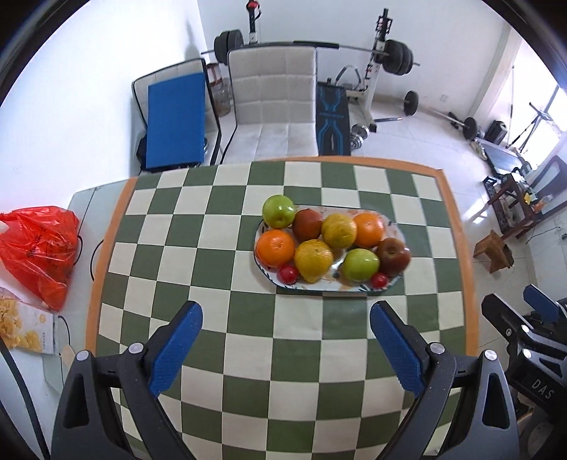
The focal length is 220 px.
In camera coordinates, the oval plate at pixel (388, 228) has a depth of 38.7cm.
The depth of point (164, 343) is 7.4cm.
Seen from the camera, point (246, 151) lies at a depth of 91.2cm.
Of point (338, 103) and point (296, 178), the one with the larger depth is point (338, 103).
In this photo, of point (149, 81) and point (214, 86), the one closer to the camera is point (149, 81).
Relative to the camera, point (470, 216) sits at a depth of 125.7cm.
